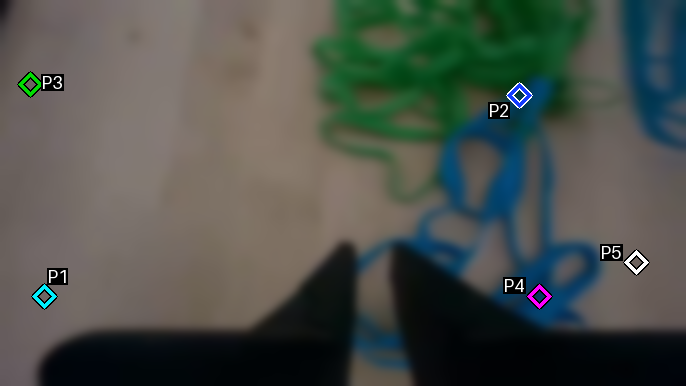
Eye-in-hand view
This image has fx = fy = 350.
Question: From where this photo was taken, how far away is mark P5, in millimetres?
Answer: 155 millimeters.

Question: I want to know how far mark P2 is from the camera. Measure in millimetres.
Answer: 166 millimeters.

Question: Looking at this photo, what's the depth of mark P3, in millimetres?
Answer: 202 millimeters.

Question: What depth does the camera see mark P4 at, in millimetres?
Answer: 151 millimeters.

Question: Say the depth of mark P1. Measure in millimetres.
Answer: 173 millimeters.

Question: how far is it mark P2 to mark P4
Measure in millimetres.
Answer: 93 millimeters.

